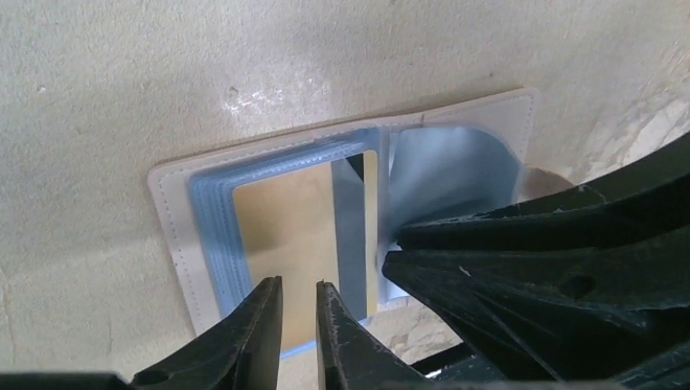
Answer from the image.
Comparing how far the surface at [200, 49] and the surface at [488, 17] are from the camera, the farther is the surface at [488, 17].
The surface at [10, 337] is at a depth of 152 mm.
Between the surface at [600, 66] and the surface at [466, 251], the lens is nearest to the surface at [466, 251].
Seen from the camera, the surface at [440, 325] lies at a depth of 261 mm.
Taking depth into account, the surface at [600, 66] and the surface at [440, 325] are 155 mm apart.
